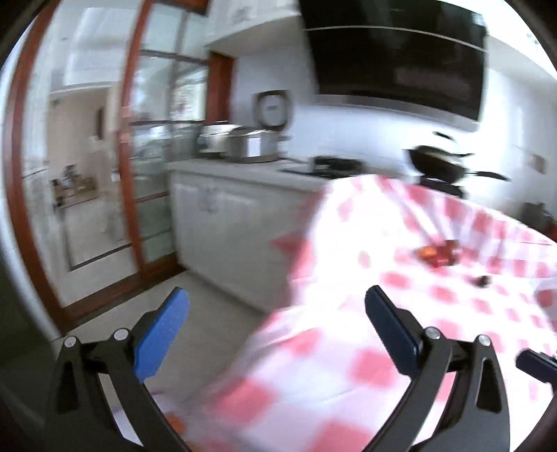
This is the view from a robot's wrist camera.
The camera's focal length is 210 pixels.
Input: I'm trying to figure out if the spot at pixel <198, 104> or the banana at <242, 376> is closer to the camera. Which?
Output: not in this picture
